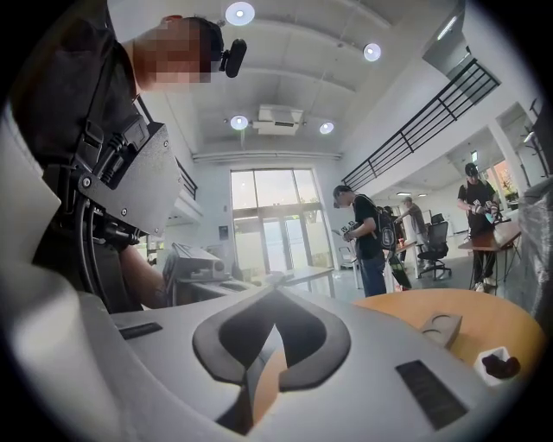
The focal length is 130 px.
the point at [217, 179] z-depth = 5.994 m.
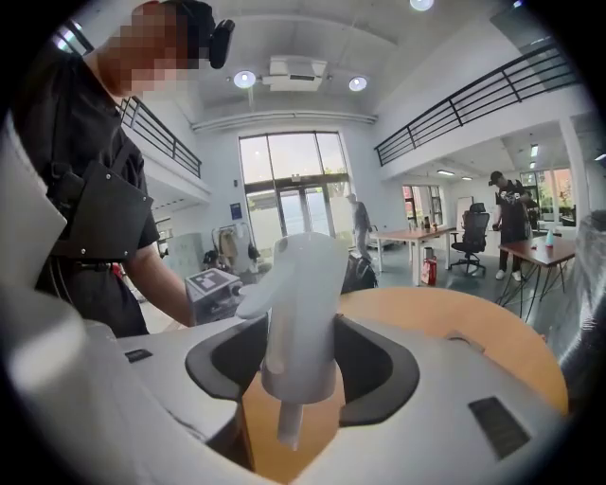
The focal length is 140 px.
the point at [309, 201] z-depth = 6.149 m.
